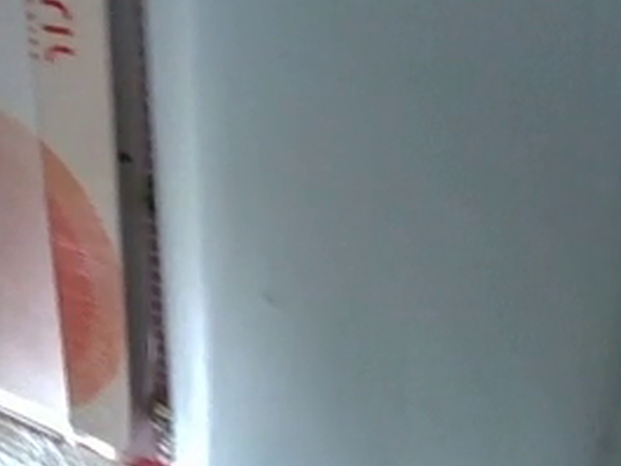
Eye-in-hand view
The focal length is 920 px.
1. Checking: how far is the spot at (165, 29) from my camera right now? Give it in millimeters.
105mm.
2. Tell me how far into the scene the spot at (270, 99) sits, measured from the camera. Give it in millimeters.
103mm.
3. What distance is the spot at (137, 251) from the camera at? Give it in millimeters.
126mm.
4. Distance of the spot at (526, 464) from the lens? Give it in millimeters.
105mm.
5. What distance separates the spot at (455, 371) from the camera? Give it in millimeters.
104mm.
